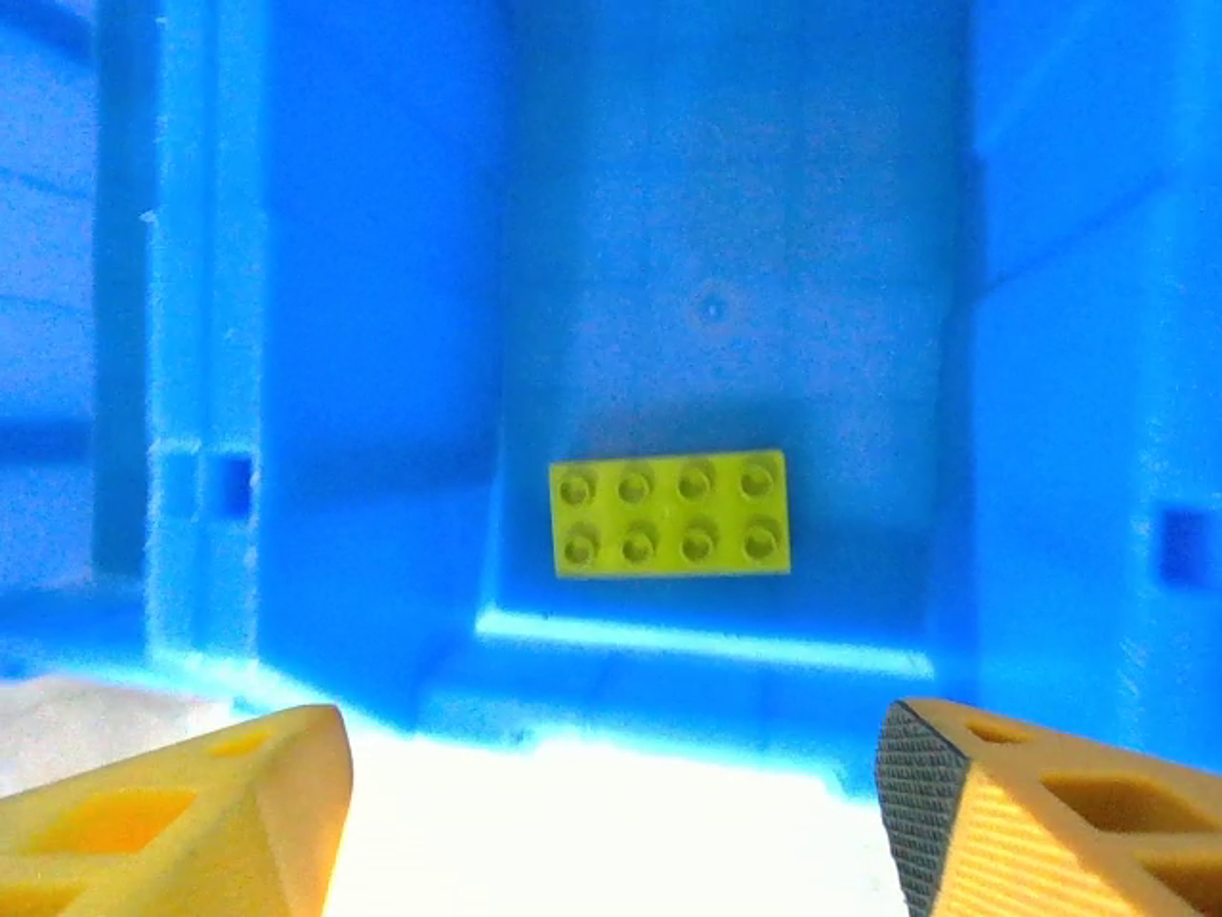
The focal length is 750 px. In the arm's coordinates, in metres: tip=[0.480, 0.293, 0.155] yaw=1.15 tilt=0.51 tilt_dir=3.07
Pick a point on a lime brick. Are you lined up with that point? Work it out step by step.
Lime brick: at (669, 512)
Spot straight below the gripper: (695, 588)
Gap right in the image: about -0.006 m
Gap up in the image: about 0.023 m
Image right, in the arm's axes = (cos(yaw), sin(yaw)) = (cos(1.15), sin(1.15)) = (0.408, 0.913)
Image up, in the arm's axes = (-sin(yaw), cos(yaw)) = (-0.913, 0.408)
Move = gap right * image right + gap up * image up = -0.006 * (0.408, 0.913) + 0.023 * (-0.913, 0.408) = (-0.023, 0.004) m
New position = tip + move = (0.480, 0.293) + (-0.023, 0.004) = (0.457, 0.297) m
Distance to move = sqrt((-0.023)^2 + 0.004^2) = 0.023 m
Lined up (within 0.02 m)? 0.023 >= 0.02, so no
